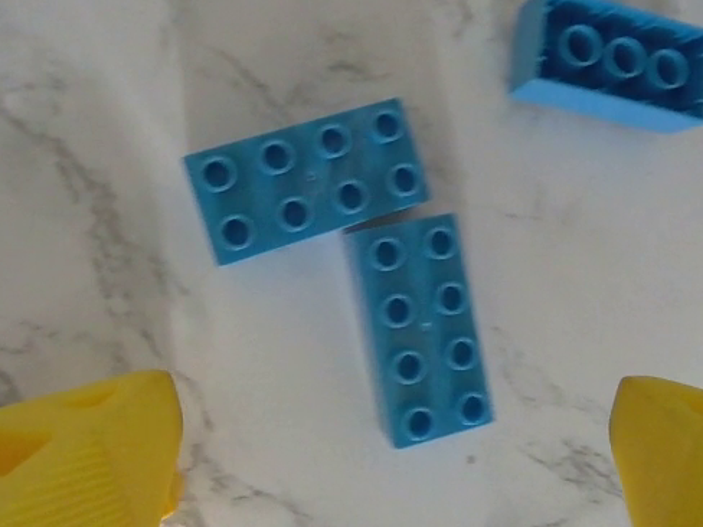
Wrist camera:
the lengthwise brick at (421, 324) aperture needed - 0.031 m.
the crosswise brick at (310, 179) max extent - 0.062 m.
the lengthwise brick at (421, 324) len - 0.063 m.
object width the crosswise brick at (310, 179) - 0.030 m.
